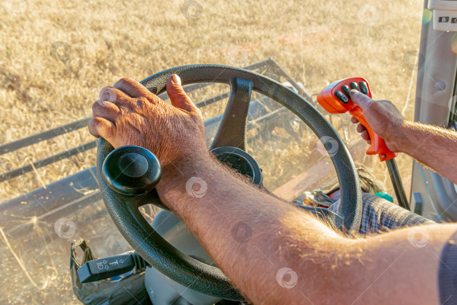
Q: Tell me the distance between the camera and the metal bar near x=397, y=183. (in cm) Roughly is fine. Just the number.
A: 95
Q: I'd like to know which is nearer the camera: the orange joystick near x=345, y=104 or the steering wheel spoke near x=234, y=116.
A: steering wheel spoke
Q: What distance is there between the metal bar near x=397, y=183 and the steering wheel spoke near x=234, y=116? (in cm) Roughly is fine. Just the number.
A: 40
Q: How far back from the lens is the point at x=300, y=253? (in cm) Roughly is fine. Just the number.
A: 48
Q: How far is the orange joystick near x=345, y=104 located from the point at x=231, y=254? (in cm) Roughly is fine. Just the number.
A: 46
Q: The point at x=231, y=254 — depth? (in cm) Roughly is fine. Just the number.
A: 50
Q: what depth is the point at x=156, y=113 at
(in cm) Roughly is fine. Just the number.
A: 58
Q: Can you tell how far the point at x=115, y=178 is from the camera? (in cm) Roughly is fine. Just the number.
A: 53
